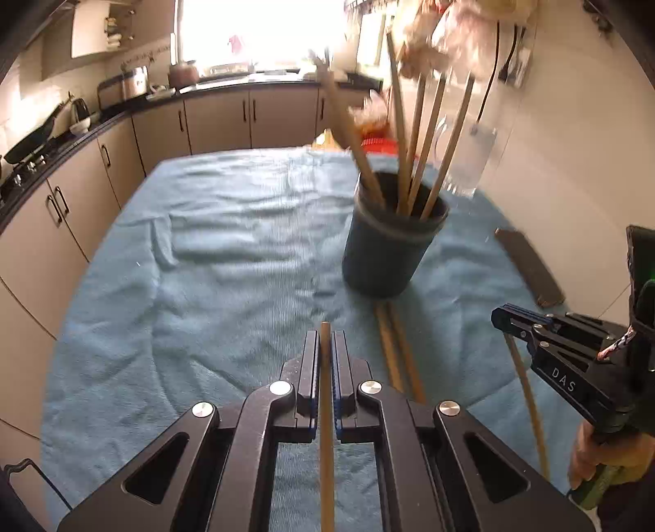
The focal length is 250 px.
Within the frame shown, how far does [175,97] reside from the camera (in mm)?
933

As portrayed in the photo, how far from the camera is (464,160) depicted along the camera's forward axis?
1.314ft

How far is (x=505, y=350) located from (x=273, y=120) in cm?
142.7

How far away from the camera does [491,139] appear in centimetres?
35.1

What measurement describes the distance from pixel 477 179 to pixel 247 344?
19.95 inches

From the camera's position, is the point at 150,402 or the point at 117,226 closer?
the point at 150,402

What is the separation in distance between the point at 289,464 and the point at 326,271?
190 mm

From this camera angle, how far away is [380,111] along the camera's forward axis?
101.1cm

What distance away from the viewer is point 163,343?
18.8 centimetres

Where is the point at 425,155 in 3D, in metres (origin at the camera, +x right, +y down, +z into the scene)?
(0.094, -0.111, 0.206)

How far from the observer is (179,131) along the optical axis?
1090 mm

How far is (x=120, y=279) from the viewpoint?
0.735 ft

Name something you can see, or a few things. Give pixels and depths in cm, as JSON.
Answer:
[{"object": "pale wooden stick", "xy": [326, 430], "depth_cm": 10.5}, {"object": "blue cloth", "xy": [205, 266], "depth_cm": 25.4}, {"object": "dark perforated holder", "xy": [389, 250], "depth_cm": 20.0}]

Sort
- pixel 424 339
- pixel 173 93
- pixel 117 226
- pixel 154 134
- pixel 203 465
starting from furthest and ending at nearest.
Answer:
pixel 154 134 > pixel 173 93 > pixel 117 226 > pixel 424 339 > pixel 203 465

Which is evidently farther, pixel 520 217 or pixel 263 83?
pixel 263 83

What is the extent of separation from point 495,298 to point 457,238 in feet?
0.366

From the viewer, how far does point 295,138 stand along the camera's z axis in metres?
1.293

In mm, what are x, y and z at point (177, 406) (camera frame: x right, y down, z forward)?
(-118, 106, 155)
